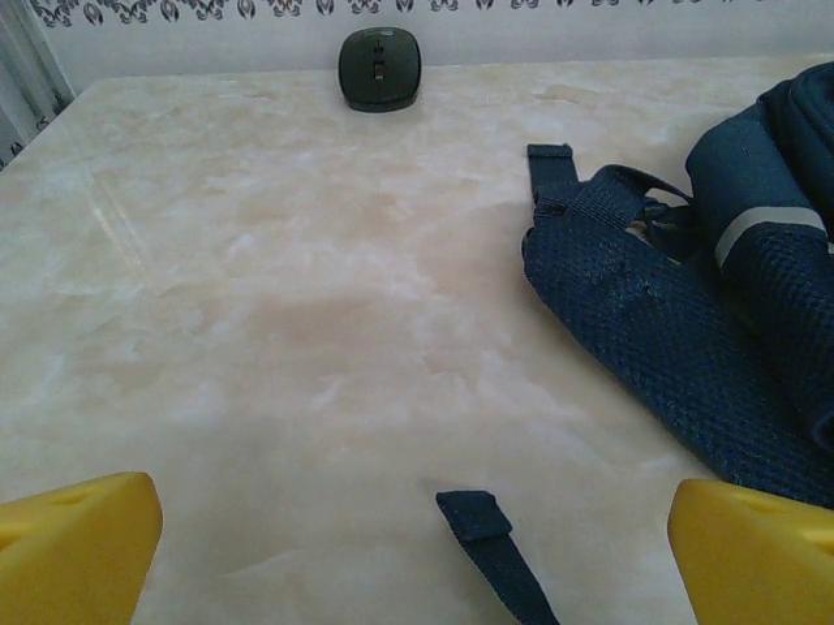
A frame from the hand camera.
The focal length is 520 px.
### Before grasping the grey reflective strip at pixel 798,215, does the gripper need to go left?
No.

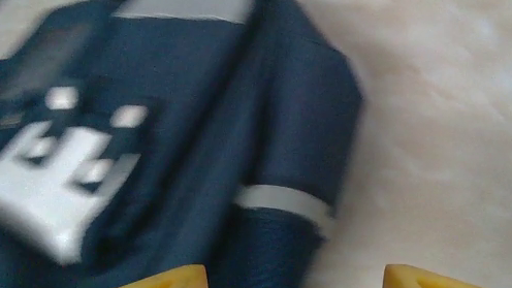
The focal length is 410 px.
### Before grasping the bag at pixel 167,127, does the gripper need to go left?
Yes.

